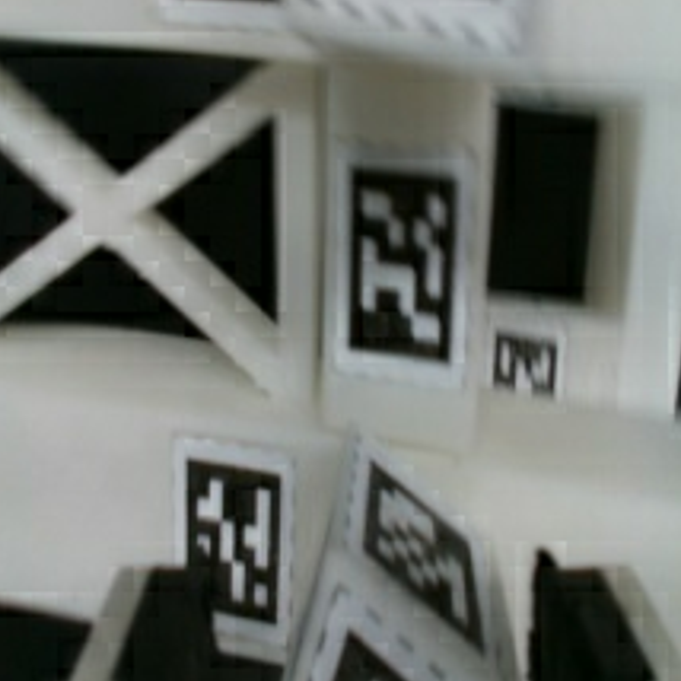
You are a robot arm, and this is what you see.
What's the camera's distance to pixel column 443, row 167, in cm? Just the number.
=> 9.4
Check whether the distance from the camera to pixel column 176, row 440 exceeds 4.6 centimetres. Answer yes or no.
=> yes
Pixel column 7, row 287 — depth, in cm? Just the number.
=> 11.9
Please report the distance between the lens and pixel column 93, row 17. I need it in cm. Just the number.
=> 9.4
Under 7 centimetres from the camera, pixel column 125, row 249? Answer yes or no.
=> no
